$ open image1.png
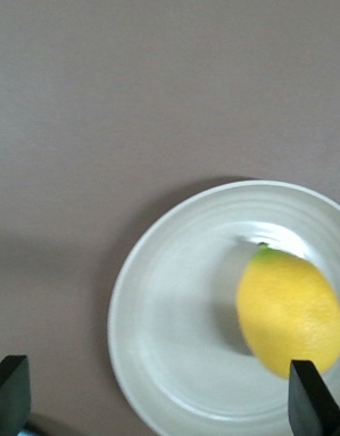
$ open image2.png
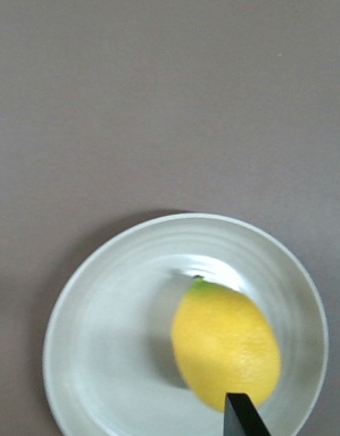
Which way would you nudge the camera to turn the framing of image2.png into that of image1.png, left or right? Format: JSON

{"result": "left"}

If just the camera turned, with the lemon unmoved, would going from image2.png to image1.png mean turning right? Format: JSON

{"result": "no"}

